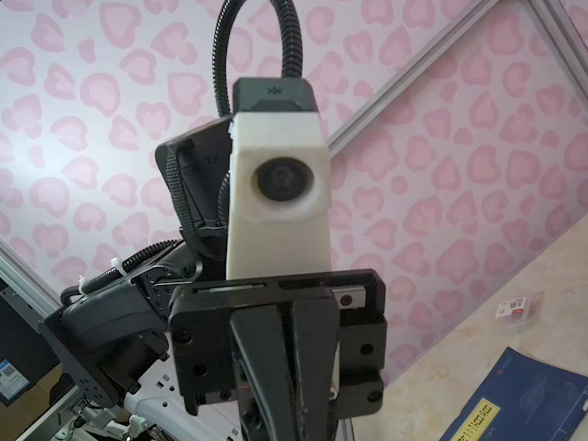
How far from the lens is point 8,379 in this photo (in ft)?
2.700

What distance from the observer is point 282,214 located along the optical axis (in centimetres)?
14.7

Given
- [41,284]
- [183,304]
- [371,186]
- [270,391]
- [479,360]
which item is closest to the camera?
[270,391]

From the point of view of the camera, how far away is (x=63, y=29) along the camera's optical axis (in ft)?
2.433

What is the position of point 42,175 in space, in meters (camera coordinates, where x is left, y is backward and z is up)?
(0.461, -0.774, 0.073)

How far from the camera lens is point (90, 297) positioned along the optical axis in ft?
1.225

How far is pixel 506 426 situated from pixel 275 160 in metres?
0.453

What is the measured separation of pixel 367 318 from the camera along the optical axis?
18.1 cm

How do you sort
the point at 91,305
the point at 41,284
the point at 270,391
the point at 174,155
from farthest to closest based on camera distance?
the point at 41,284 → the point at 91,305 → the point at 174,155 → the point at 270,391

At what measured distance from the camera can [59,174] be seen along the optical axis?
2.532ft

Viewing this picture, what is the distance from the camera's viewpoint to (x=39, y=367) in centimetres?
85.5

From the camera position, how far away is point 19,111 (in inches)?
30.01

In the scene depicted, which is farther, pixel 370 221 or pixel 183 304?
pixel 370 221

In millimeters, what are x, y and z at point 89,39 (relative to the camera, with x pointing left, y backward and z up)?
(351, -740, 293)

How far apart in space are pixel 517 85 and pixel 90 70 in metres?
0.788

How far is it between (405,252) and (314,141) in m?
0.663

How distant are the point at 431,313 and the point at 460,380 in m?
0.222

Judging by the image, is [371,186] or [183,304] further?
[371,186]

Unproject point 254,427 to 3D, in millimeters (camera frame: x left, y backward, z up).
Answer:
(17, -165, -87)

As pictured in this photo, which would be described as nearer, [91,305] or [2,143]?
[91,305]

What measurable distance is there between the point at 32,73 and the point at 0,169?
0.581ft

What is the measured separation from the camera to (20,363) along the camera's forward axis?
840 millimetres

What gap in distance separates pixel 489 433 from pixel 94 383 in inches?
18.09
